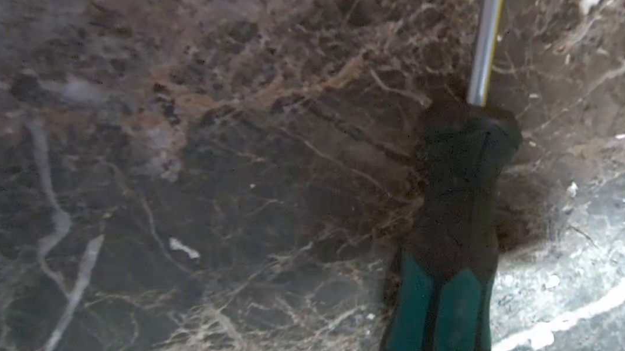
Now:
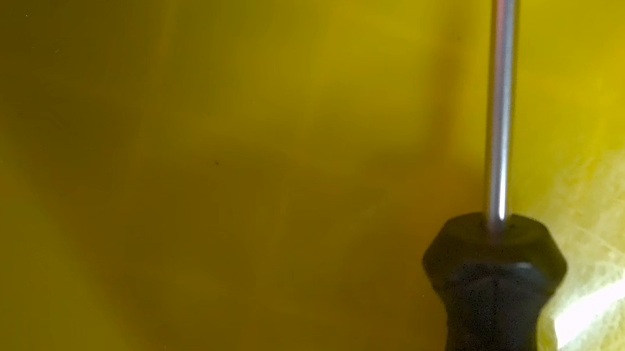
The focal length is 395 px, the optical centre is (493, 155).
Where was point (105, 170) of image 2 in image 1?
out of view
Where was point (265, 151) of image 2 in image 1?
out of view
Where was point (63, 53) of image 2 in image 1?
out of view
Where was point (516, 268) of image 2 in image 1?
moved
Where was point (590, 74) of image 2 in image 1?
out of view
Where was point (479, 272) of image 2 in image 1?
moved
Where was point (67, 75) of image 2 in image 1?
out of view
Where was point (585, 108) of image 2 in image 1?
out of view
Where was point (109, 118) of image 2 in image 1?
out of view
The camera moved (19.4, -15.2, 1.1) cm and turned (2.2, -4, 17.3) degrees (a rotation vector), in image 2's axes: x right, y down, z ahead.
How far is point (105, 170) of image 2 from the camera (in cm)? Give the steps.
Same point in image 1: out of view, so can't triangulate
Depth ≈ 8.8 cm
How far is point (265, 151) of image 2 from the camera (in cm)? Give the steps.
Same point in image 1: out of view, so can't triangulate
Depth ≈ 9.1 cm
